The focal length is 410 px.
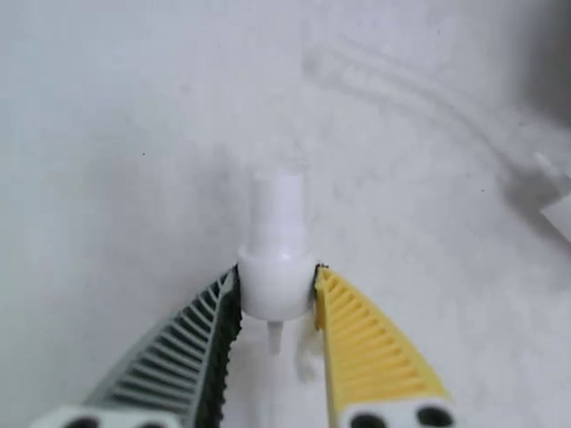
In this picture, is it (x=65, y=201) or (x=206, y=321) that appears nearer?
(x=206, y=321)

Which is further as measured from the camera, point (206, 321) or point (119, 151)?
point (119, 151)

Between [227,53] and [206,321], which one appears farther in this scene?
[227,53]

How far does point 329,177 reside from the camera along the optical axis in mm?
174

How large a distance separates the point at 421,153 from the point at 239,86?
9.0 centimetres

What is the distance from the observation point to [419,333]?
5.96 inches

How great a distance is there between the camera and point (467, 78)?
17.3 cm

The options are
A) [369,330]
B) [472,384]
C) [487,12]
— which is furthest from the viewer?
[487,12]

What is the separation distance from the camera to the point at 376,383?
0.08 m

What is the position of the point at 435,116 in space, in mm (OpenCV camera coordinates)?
(63, -41, 172)

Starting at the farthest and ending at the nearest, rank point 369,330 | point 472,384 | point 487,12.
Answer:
point 487,12
point 472,384
point 369,330

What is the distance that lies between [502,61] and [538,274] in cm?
8.9

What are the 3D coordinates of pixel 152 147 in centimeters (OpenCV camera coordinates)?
(-6.4, -3.2, 19.7)

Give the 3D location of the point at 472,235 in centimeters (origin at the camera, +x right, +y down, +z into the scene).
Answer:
(7.1, 0.8, 15.7)

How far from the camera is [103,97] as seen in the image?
0.21 m

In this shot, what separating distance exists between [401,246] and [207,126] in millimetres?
104

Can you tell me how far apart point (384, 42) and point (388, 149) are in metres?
0.05

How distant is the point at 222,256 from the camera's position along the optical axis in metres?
0.17

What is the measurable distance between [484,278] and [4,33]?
0.29 metres

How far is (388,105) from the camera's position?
6.99 inches

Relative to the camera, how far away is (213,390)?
0.09 meters

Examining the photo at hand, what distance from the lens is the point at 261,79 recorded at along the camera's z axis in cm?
19.4
